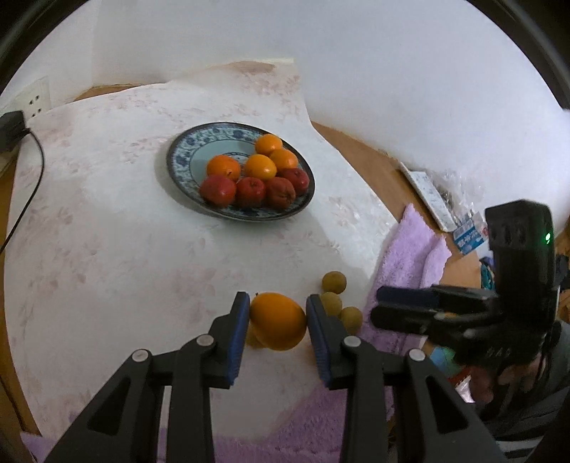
Input: Please identify which of the spot at x=295, y=144 and the orange located at x=280, y=319 is nearest the camera.
Output: orange located at x=280, y=319
Input: How much farther off is the spot at x=264, y=164 than the spot at x=264, y=414 (millimetres)? Just the number.
Output: 97
Input: Work out how far the spot at x=355, y=289 is from the camera's viewpoint. Measure in millimetres. Just the number.
Output: 225
